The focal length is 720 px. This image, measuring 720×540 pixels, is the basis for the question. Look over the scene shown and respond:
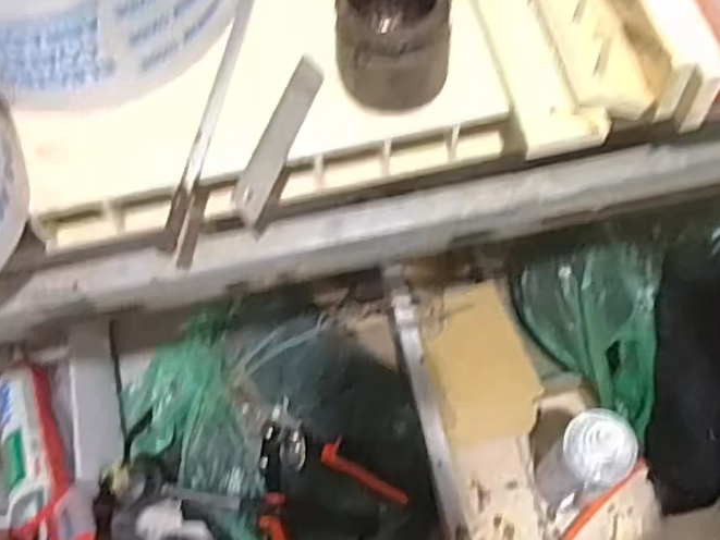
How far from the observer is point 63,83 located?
36.6cm

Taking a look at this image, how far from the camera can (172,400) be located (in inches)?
31.43

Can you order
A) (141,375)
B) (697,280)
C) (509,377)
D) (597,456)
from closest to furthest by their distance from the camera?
(597,456) → (697,280) → (509,377) → (141,375)

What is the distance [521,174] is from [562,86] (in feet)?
0.185

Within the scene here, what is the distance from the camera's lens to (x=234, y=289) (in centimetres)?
67.5

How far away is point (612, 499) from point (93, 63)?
25.85 inches

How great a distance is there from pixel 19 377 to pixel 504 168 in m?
0.597

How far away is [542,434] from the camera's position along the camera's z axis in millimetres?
795

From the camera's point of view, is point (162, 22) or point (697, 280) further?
point (697, 280)

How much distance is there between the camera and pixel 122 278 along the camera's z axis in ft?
1.276

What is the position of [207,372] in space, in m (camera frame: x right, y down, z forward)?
(-0.165, 0.112, 0.784)

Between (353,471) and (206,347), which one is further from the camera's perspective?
(206,347)

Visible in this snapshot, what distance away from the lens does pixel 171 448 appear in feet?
2.549

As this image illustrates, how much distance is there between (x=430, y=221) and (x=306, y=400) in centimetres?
40.8

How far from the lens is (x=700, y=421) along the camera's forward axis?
691 millimetres

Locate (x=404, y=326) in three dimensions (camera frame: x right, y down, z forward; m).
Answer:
(0.044, 0.055, 0.709)

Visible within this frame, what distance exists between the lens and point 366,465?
71.4cm

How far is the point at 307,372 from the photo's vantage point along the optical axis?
76.9 cm

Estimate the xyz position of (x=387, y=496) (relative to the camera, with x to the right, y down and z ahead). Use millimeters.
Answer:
(26, 213, 679)

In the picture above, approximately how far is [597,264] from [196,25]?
1.529 ft

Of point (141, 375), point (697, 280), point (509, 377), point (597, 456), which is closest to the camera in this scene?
point (597, 456)

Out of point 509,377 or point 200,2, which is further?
point 509,377

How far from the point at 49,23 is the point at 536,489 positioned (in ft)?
2.117
